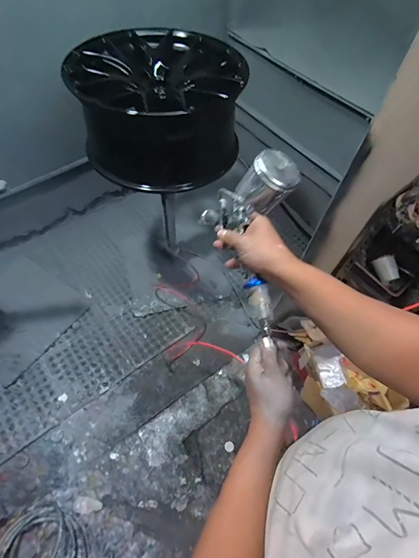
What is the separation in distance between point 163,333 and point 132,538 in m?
0.804

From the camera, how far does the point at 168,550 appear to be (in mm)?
1105

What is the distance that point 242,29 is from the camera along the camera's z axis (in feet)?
5.689

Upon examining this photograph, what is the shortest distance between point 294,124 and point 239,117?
427 millimetres

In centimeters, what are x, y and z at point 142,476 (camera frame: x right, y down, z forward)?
(-27.2, 79.9, 125.5)

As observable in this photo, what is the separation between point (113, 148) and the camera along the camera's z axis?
3.309 ft

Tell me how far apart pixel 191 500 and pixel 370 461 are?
1170mm

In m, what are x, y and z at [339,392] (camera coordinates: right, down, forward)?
(0.526, 0.458, 1.254)

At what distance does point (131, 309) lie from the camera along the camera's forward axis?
1658mm

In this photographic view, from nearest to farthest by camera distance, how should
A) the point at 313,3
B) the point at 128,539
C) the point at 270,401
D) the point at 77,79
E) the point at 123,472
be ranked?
the point at 270,401, the point at 77,79, the point at 128,539, the point at 123,472, the point at 313,3

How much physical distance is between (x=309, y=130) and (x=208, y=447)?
1.573m

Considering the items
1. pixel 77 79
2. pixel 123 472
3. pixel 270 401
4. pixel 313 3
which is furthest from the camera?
pixel 313 3

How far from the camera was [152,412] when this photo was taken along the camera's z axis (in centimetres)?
137.3

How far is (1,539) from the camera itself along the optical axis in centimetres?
112.0

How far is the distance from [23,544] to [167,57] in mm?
1799

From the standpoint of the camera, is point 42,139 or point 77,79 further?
point 42,139

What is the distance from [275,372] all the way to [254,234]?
20.3 centimetres

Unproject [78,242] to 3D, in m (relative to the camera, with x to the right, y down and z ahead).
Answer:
(-0.798, -0.225, 1.891)

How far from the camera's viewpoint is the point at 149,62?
3.239 feet

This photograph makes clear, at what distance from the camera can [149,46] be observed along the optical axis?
3.308 ft

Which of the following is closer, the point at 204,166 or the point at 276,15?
the point at 204,166

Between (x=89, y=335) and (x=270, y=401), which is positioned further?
(x=89, y=335)

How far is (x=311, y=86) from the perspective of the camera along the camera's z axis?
1.425 m
